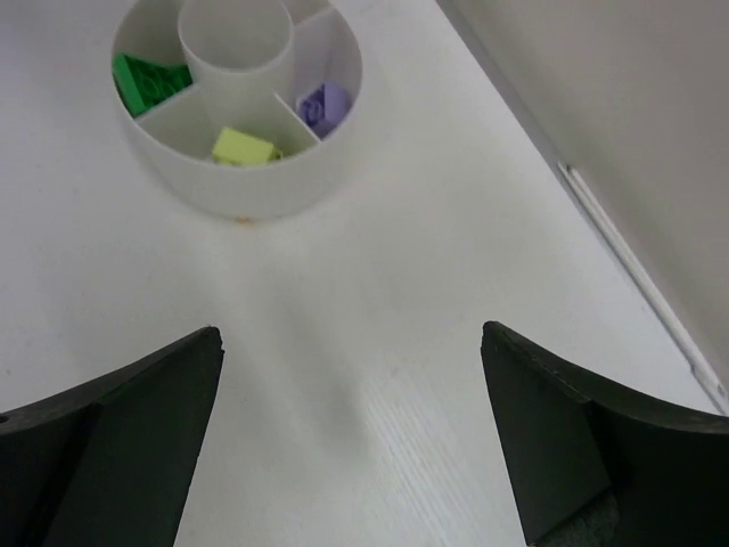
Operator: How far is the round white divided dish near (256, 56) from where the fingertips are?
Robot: 21.7 cm
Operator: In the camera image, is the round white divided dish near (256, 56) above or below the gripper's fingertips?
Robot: above
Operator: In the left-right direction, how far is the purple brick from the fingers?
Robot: 2.4 cm to the left
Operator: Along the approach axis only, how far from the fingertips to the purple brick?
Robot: 20.6 cm
